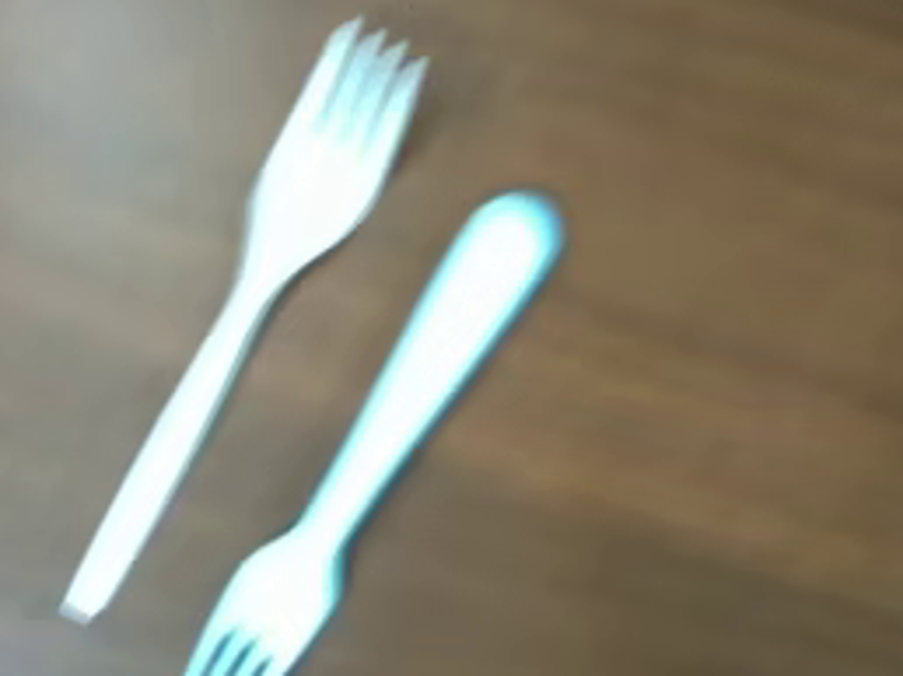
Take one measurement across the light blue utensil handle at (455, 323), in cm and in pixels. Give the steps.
Real span ≈ 10.5 cm
Opposite edges: (316, 533), (539, 198)
Span in the image = √((539 - 316)² + (533 - 198)²) = 402 px
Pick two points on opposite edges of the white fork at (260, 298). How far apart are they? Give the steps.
Real span ≈ 16.6 cm
Opposite edges: (108, 605), (388, 44)
Span in the image = √((388 - 108)² + (605 - 44)²) = 627 px
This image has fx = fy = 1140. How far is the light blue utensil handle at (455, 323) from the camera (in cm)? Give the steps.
Distance = focal length · real span / span in the image = 1140 · 10.5 / 402 = 29.8 cm
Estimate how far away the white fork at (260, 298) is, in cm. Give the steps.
Distance = focal length · real span / span in the image = 1140 · 16.6 / 627 = 30.2 cm
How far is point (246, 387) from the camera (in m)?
0.30
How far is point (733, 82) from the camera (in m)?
0.29
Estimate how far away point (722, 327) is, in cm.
30.0
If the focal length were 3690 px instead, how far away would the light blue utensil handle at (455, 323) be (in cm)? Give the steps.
Distance = focal length · real span / span in the image = 3690 · 10.5 / 402 = 96.4 cm
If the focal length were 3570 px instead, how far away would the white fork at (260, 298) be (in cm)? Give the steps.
Distance = focal length · real span / span in the image = 3570 · 16.6 / 627 = 94.5 cm
